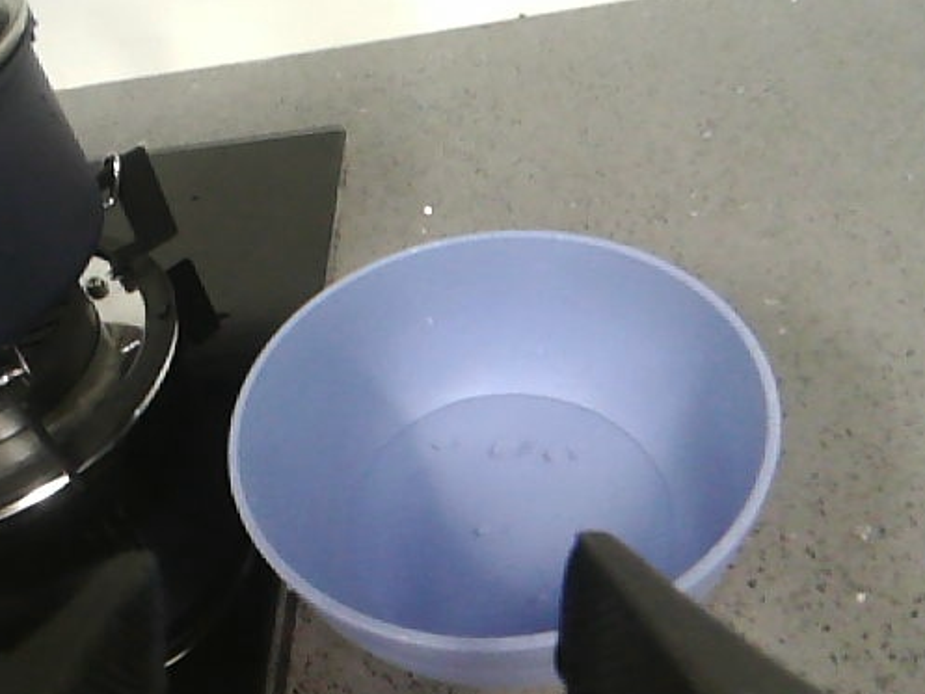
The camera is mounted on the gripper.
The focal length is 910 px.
The light blue bowl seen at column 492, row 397 sits 8.8 inches from the gripper's fingertips.
